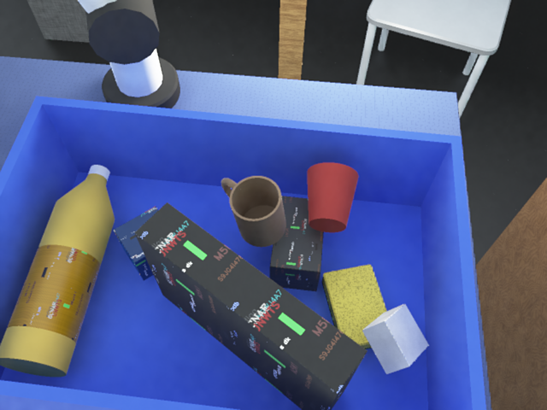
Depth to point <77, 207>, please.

0.746 m.

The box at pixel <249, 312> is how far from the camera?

0.556 m.

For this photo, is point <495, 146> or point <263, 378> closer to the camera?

Point <263, 378>.

